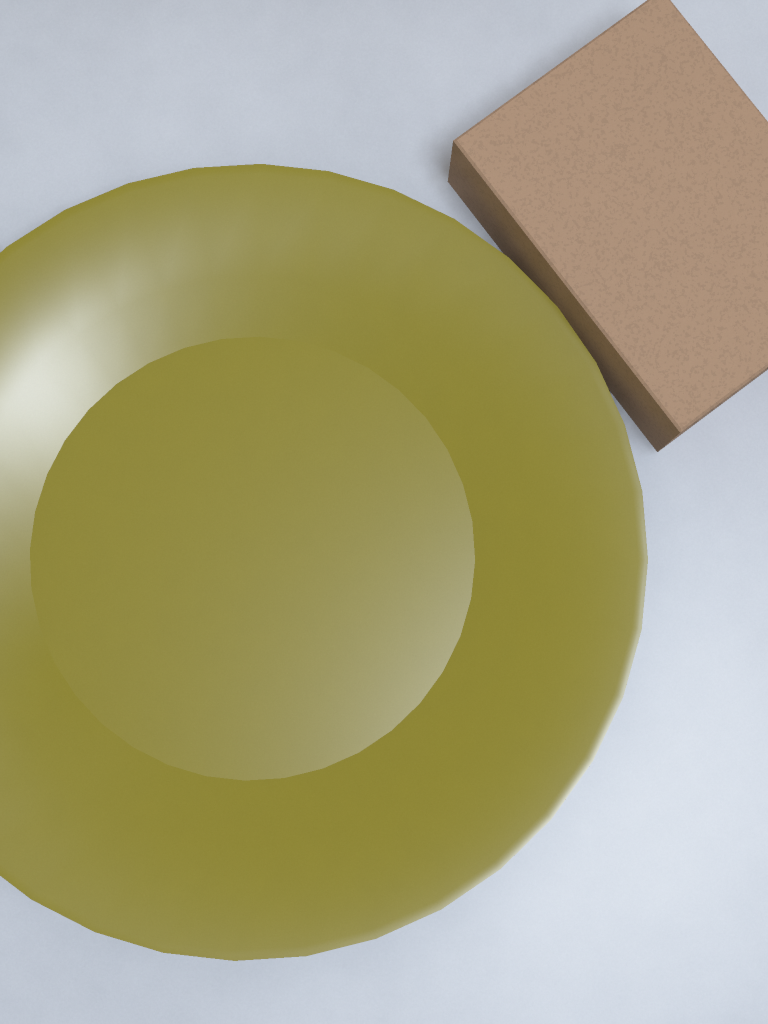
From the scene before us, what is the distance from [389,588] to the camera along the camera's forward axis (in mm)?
477

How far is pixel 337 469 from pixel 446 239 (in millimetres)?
78

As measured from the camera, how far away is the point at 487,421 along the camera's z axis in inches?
18.82

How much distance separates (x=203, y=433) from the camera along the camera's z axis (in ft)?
1.58

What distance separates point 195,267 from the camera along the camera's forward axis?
0.48 metres

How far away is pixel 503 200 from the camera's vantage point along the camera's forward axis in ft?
1.49

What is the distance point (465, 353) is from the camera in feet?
1.57

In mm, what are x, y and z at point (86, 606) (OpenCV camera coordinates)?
(-91, 29, 476)

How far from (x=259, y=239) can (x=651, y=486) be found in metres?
0.14

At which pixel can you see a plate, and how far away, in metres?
[294, 561], 0.478 metres

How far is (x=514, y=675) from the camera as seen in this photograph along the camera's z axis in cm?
46.8

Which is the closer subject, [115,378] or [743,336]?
[743,336]

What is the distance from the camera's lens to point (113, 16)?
502mm

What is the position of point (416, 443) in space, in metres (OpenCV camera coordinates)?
(0.010, -0.021, 0.482)

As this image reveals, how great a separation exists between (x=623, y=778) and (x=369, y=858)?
8.2 cm

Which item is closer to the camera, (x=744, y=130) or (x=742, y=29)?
(x=744, y=130)

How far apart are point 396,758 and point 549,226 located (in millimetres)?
165
